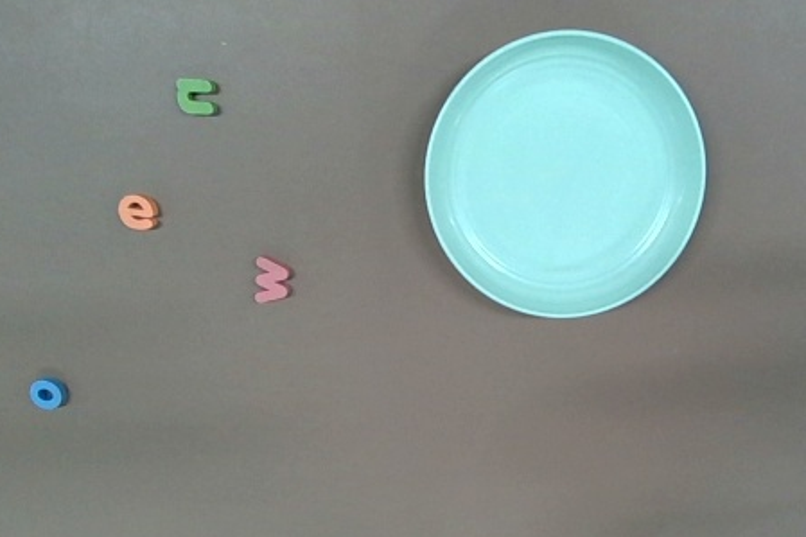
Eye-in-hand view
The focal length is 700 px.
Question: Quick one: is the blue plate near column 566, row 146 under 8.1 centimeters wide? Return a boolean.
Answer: False

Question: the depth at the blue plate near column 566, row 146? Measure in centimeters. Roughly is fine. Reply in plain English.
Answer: The camera sees the blue plate near column 566, row 146 at a depth of 50 centimeters.

